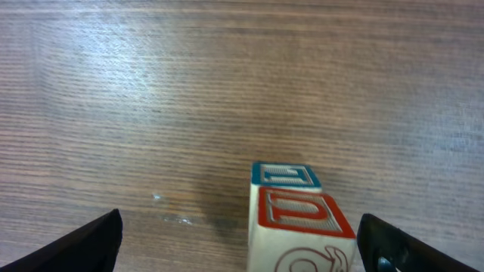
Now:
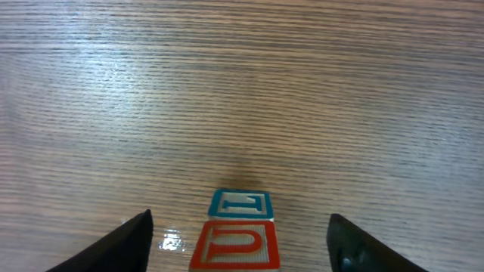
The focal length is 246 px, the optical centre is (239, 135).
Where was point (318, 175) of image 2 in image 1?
[361, 148]
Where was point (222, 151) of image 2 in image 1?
[261, 122]
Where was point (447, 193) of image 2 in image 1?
out of view
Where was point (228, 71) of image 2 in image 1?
[269, 36]
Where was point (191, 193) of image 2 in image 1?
[227, 167]
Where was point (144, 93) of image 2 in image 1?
[179, 60]
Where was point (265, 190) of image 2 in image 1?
[304, 163]
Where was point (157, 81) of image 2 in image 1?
[193, 48]
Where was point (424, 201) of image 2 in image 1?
[477, 177]
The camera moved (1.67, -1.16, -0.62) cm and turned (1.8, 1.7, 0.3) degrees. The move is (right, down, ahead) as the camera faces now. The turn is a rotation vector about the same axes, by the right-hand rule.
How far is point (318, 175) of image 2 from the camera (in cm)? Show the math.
In image 1: (361, 148)
Lens distortion: small
Without the rotation = (361, 148) rotated by (-1.8, -1.7, -0.3) degrees = (352, 155)
Parallax in x = 352 - 318 = 34 px
Pixels from centre = 352 - 239 = 113 px
Depth = (focal length * move right - pixels from centre * move ahead) / parallax = (246 * 1.67 - 113 * (-0.62)) / 34 = (410.82 - (-70.06)) / 34 = 480.88 / 34 = 14.1 cm
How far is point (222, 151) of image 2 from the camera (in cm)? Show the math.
In image 1: (261, 122)
Lens distortion: small
Without the rotation = (261, 122) rotated by (-1.8, -1.7, -0.3) degrees = (254, 130)
Parallax in x = 254 - 222 = 32 px
Pixels from centre = 254 - 239 = 15 px
Depth = (focal length * move right - pixels from centre * move ahead) / parallax = (246 * 1.67 - 15 * (-0.62)) / 32 = (410.82 - (-9.3)) / 32 = 420.12 / 32 = 13.1 cm
